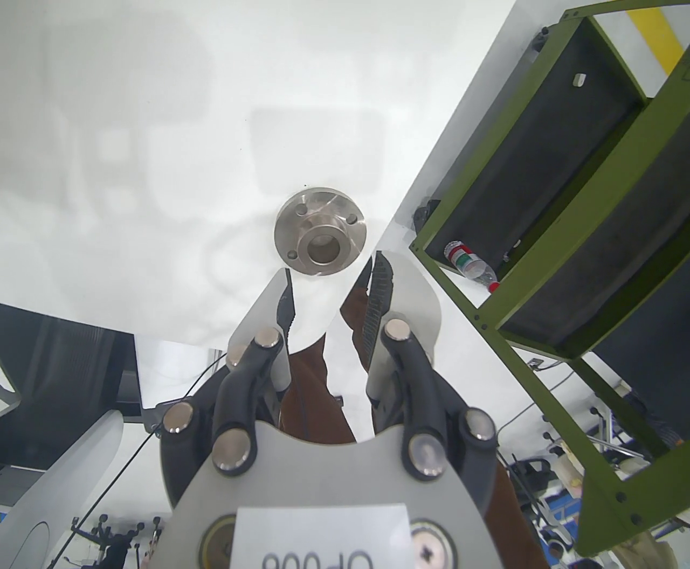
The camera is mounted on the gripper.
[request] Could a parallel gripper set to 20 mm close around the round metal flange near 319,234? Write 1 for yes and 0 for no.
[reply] 0
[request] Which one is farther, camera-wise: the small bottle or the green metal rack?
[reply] the small bottle
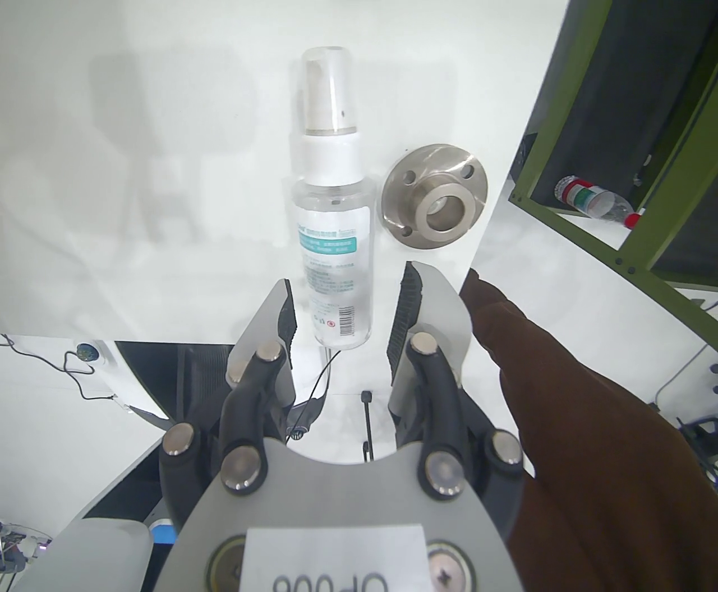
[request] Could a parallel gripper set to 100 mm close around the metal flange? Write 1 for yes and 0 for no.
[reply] 1
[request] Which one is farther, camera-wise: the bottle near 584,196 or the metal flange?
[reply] the bottle
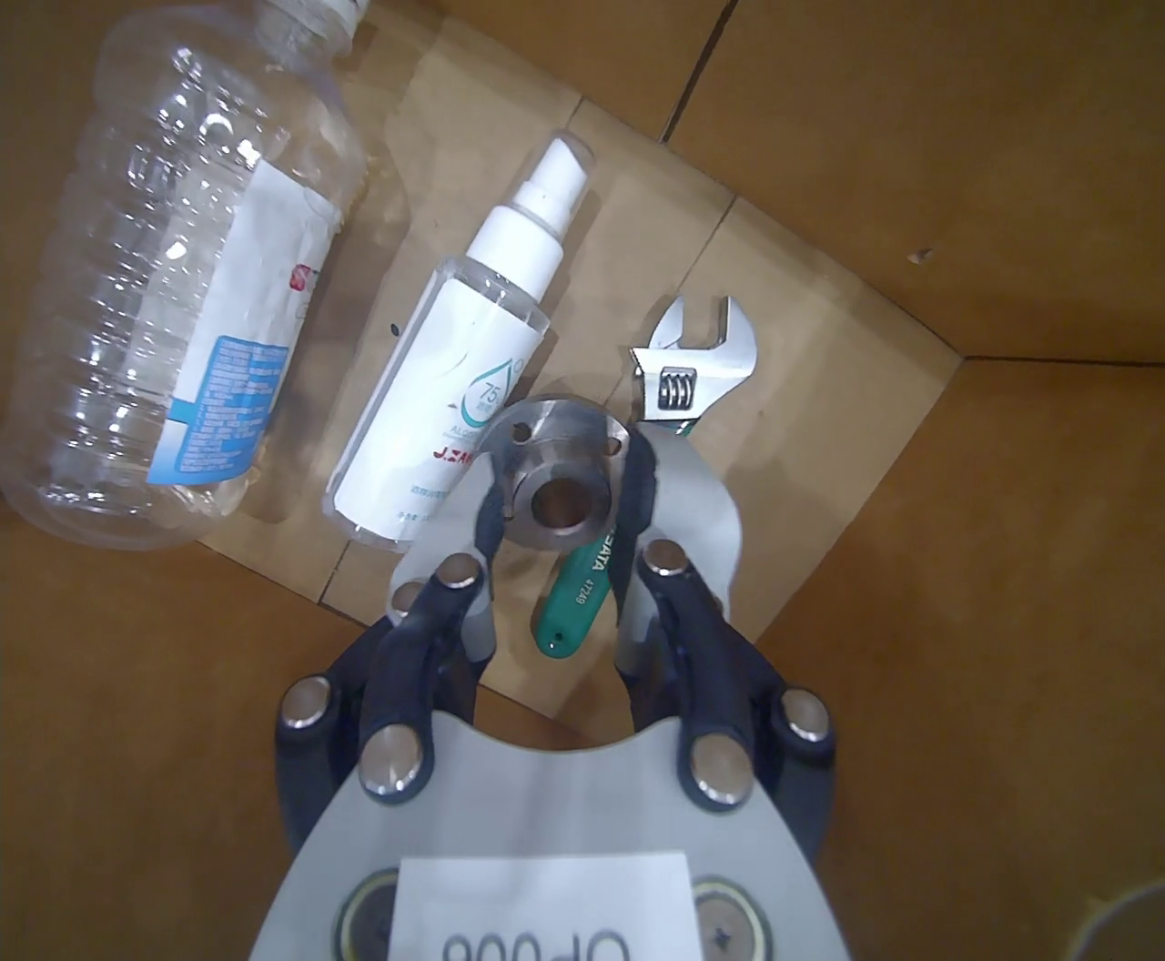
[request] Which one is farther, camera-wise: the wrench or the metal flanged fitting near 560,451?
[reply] the wrench
